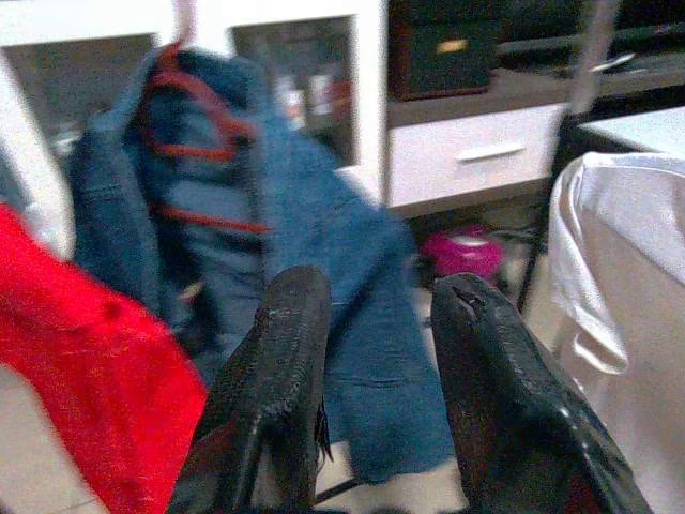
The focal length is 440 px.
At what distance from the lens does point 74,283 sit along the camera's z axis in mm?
225

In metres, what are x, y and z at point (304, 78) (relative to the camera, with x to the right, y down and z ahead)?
(-0.090, -0.363, 0.902)

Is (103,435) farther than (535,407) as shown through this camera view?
Yes

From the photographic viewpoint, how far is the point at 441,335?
0.311ft

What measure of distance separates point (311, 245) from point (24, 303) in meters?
0.154

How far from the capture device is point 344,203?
275 millimetres

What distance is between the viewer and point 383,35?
87.0 cm

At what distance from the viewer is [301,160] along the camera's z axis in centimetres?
27.2

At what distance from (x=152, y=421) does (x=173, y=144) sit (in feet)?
0.639

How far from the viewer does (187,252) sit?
0.386 m

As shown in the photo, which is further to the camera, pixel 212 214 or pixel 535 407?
pixel 212 214

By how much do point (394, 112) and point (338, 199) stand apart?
2.514 ft

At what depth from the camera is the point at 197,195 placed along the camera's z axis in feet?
1.132

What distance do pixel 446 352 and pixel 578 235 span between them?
1.139 ft

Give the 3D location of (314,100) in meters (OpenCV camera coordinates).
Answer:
(-0.073, -0.332, 0.939)

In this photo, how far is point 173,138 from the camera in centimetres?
32.3

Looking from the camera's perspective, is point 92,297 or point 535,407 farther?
point 92,297
